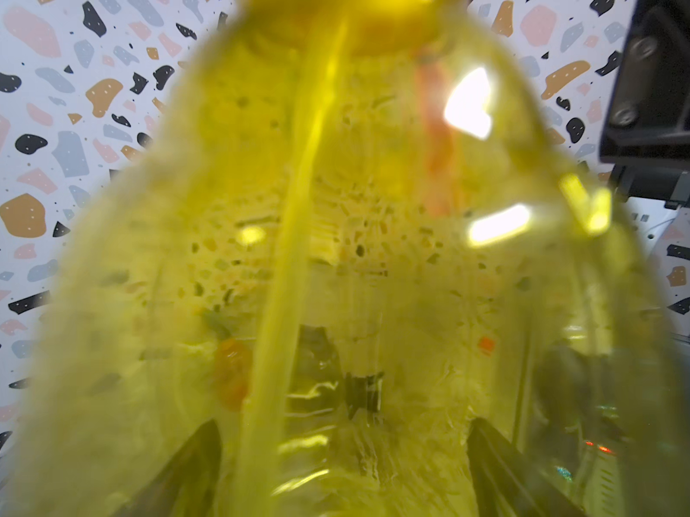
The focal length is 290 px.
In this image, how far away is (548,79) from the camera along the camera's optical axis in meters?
0.58

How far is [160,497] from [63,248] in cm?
65.3

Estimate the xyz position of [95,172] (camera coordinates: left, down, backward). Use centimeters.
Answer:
(45.7, -14.8, -53.9)

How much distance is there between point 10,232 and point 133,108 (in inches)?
11.06

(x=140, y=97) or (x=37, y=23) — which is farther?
(x=140, y=97)

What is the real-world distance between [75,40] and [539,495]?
2.494 ft

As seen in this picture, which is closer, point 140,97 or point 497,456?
point 497,456

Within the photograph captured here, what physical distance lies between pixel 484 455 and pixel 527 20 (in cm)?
75.4

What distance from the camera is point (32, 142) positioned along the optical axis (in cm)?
47.7

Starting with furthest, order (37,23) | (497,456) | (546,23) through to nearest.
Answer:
(546,23) > (37,23) > (497,456)

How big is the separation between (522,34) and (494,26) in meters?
0.06

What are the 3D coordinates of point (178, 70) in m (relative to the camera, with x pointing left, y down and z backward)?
(0.340, -0.358, -0.606)

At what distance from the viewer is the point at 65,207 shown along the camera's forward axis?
51.8 cm

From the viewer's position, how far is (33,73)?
467 millimetres

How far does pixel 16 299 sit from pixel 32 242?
9.5 cm

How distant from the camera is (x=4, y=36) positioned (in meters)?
0.44

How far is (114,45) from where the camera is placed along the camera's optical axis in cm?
53.2

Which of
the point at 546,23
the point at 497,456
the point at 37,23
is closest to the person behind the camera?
the point at 497,456

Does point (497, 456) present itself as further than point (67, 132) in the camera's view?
No

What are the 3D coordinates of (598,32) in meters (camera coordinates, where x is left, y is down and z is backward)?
(-0.459, -0.383, -0.533)

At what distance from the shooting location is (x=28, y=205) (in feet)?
1.59

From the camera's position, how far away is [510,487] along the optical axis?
6.6 cm

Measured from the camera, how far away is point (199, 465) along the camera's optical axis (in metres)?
0.07
